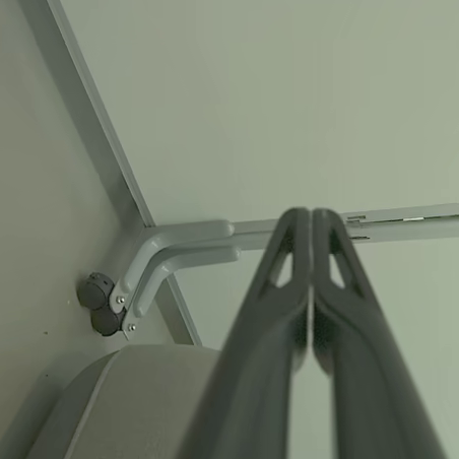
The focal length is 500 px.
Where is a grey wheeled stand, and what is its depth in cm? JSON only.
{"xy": [175, 247], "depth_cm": 98.9}
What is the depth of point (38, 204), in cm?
76.6
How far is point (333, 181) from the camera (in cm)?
88.9
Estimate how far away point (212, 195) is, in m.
0.926
